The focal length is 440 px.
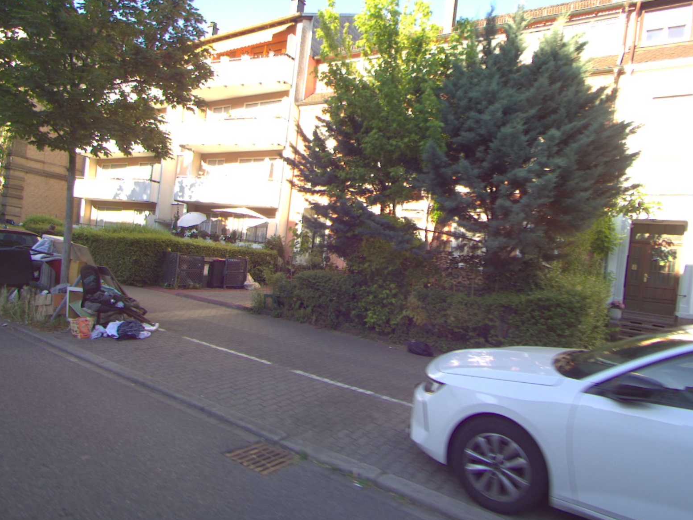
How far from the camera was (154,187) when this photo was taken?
82.1 ft

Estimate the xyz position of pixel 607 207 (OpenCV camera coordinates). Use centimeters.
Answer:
(460, -89, 766)

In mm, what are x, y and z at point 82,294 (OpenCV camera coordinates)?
(-4450, 568, 7477)

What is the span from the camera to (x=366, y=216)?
8.14m

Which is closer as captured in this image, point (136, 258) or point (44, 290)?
point (44, 290)

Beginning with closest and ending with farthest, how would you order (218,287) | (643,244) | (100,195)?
(643,244), (218,287), (100,195)

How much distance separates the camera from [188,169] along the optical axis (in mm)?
23935

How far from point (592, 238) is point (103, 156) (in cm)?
1100

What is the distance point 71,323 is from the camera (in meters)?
7.10

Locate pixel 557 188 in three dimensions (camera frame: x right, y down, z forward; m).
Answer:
(3.44, -1.11, 7.11)

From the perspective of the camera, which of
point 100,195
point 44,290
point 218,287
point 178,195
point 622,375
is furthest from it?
point 100,195

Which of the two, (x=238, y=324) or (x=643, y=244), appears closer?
(x=238, y=324)

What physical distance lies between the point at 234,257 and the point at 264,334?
9125 mm

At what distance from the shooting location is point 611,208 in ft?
25.9

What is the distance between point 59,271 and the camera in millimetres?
8249

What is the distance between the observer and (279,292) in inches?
434

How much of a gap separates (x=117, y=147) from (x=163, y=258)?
7691 mm

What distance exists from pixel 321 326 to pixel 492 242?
14.6 feet

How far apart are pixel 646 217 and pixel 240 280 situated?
1364 centimetres

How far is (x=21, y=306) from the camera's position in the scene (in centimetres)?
751

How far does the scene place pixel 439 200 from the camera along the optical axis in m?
7.39

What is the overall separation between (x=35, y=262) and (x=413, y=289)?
23.1ft

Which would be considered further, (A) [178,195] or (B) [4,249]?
(A) [178,195]
